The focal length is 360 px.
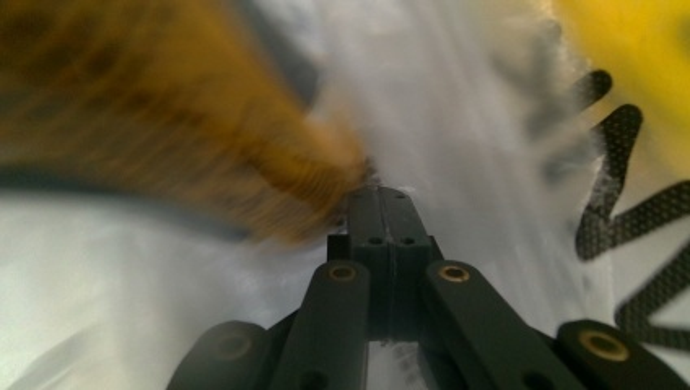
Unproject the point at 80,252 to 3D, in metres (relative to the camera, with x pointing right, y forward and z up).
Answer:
(-0.102, 0.136, -0.023)

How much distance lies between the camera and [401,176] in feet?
0.482

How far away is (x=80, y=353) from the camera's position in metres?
0.126

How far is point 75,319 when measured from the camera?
0.130m

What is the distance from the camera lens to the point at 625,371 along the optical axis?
4.8cm

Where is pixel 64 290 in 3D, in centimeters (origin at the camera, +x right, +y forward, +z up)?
(-10.6, 13.2, -3.6)

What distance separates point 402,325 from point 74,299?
12.8cm

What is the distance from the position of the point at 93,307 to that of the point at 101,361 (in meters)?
0.020

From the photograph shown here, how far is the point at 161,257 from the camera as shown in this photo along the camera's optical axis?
0.138 metres

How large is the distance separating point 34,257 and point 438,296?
0.501ft

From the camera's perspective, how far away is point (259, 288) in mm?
135

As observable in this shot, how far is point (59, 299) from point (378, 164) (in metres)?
0.133

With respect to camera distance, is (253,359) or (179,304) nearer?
(253,359)

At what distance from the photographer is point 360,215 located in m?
0.092

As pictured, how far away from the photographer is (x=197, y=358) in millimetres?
52

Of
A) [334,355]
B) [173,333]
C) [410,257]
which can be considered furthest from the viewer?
[173,333]

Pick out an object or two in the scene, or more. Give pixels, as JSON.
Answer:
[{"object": "blurred bottle", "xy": [161, 122]}]
